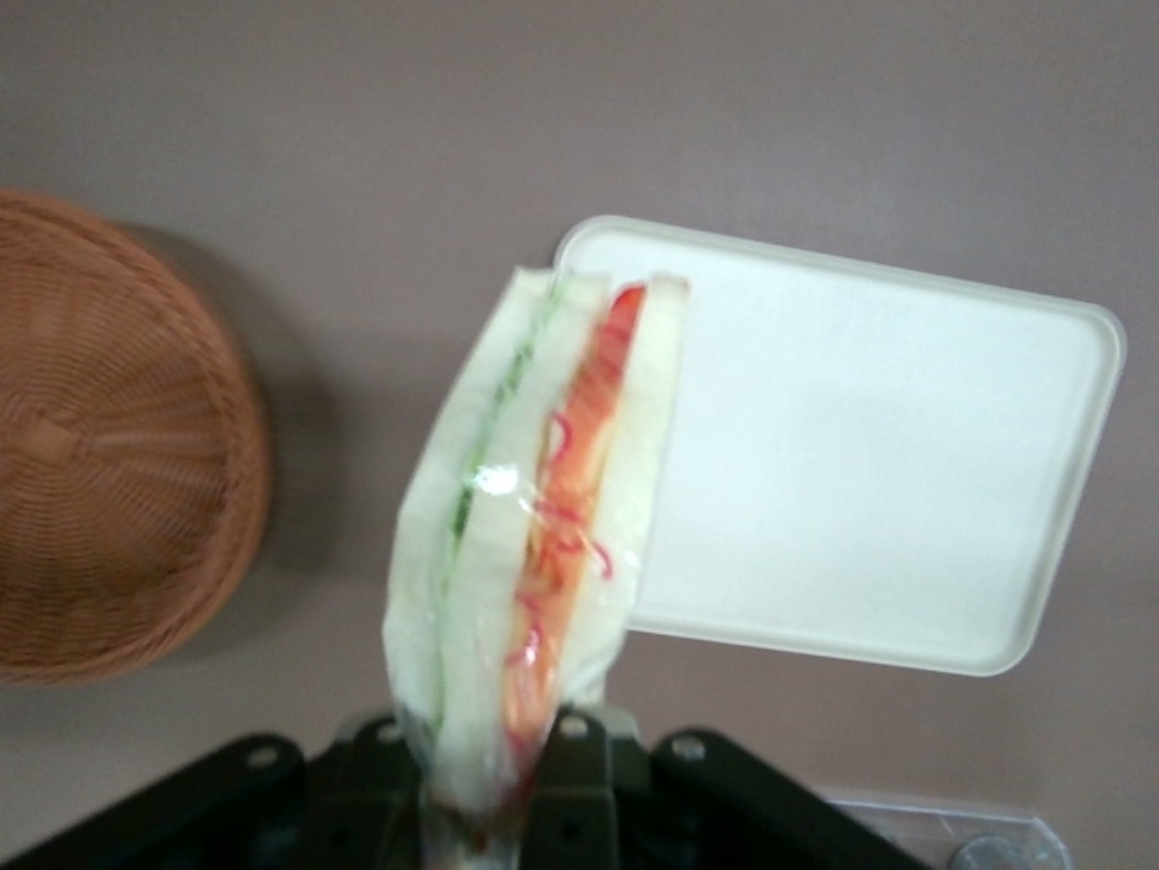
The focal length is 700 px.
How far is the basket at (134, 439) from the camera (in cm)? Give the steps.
True size ≈ 25.4 cm
Edge pixels: (135, 243), (135, 666)
Size in the image = 666 - 243 = 423 px
Depth = focal length * true size / size in the image = 700 * 25.4 / 423 = 42.0 cm
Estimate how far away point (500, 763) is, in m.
0.12
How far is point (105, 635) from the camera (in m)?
0.45
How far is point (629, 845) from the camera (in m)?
0.11
